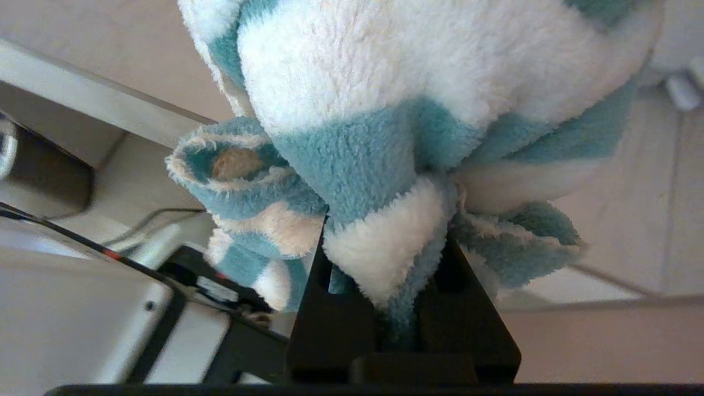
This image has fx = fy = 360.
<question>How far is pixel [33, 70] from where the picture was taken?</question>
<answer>It's about 400 millimeters away.</answer>
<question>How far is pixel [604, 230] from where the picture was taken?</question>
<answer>It's about 375 millimeters away.</answer>
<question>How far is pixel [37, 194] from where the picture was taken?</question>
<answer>It's about 1119 millimeters away.</answer>
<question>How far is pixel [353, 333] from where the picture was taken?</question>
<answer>It's about 72 millimeters away.</answer>
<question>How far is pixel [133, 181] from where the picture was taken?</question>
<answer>It's about 1282 millimeters away.</answer>
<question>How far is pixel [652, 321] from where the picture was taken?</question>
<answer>It's about 378 millimeters away.</answer>
